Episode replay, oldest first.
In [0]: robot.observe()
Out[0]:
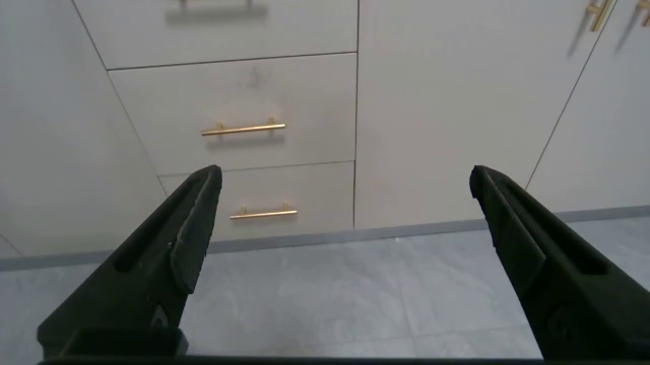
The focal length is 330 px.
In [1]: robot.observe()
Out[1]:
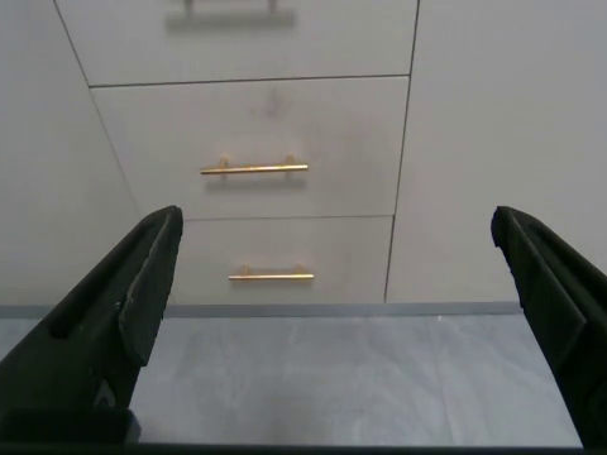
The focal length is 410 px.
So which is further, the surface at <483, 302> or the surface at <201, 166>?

the surface at <483, 302>

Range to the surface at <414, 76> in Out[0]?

about 0.618 m

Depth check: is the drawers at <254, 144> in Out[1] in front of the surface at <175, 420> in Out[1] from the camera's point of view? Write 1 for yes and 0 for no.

1

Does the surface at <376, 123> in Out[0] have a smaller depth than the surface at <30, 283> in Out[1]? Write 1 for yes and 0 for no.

1

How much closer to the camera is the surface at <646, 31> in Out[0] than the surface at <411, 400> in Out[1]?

0.195 m

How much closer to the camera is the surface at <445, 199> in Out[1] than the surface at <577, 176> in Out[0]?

0.166 m

